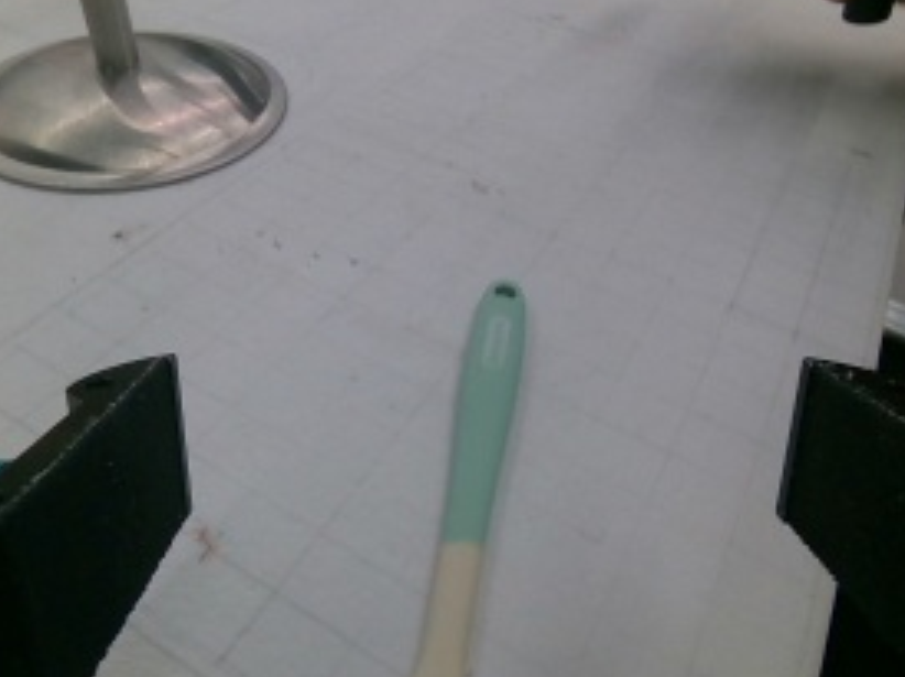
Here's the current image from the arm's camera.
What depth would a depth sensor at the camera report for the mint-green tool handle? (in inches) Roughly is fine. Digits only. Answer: 9
